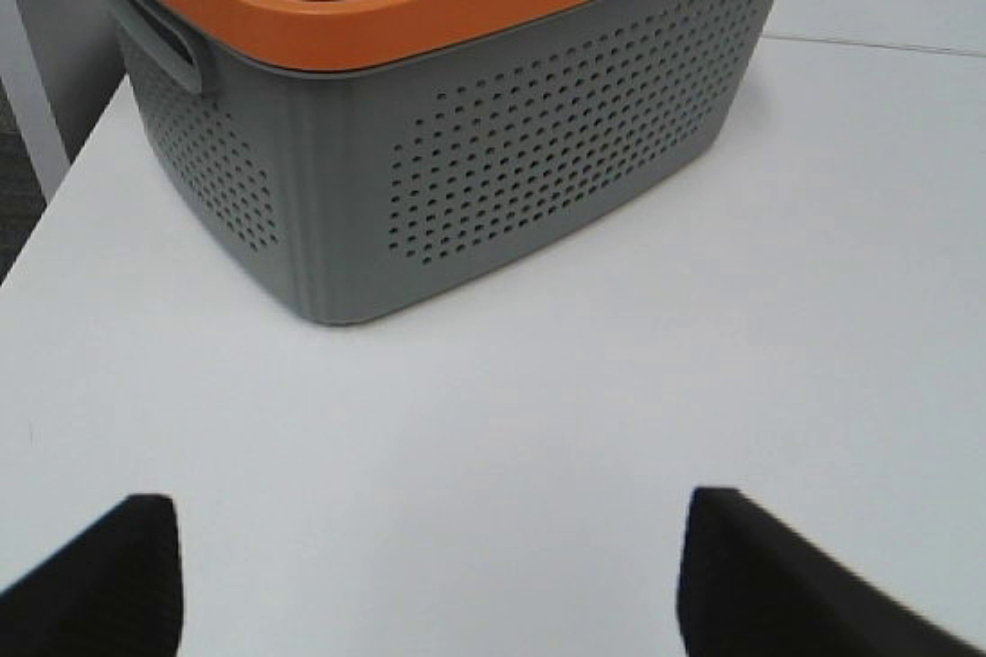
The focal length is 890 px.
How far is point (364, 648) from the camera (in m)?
0.364
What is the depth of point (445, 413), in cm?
44.5
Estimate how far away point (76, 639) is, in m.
0.088
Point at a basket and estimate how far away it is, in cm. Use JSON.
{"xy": [378, 148], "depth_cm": 38.4}
